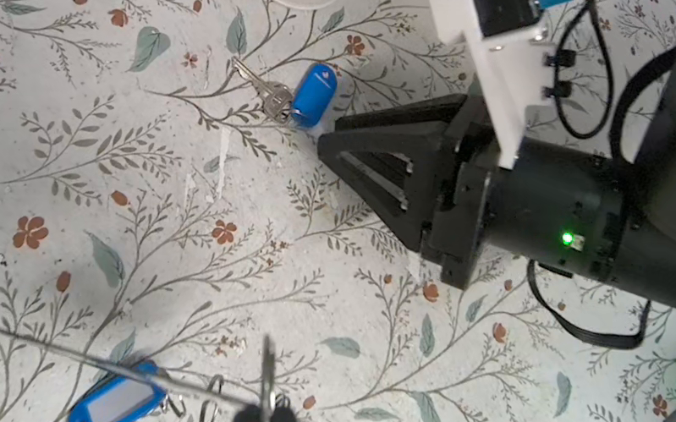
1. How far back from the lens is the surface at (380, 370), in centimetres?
36.6 centimetres
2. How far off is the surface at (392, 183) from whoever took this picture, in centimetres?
34.4 centimetres
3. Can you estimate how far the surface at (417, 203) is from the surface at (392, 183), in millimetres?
37 millimetres
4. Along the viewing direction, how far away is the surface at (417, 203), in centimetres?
31.1 centimetres
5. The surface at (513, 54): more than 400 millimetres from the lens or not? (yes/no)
No
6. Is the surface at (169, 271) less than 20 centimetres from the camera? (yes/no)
No
